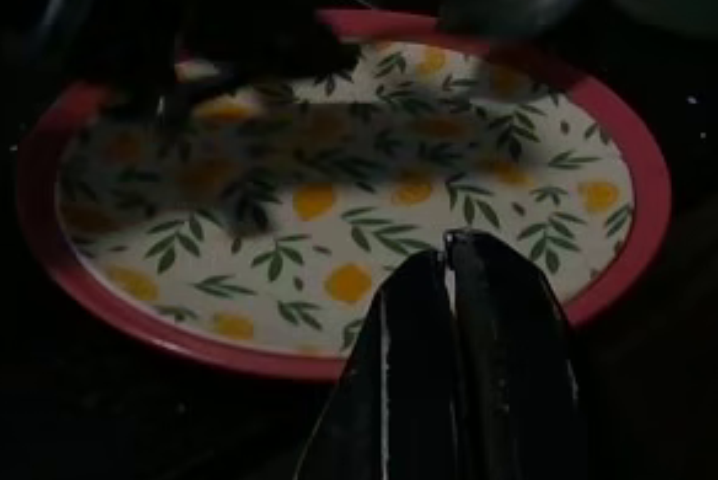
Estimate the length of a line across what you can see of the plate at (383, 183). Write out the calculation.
Physical span ≈ 21.0 cm
Opposite edges: (39, 259), (645, 126)
Apparent span = √((645 − 39)² + (259 − 126)²) = 620 px
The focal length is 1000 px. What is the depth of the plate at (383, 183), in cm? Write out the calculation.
Distance from the camera = focal length × physical span ÷ apparent span = 1000 × 21.0 ÷ 620 = 33.9 cm
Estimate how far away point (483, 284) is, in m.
0.091
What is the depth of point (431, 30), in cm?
43.0
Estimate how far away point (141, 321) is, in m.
0.273
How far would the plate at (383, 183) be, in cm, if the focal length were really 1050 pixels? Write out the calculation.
Distance from the camera = focal length × physical span ÷ apparent span = 1050 × 21.0 ÷ 620 = 35.6 cm
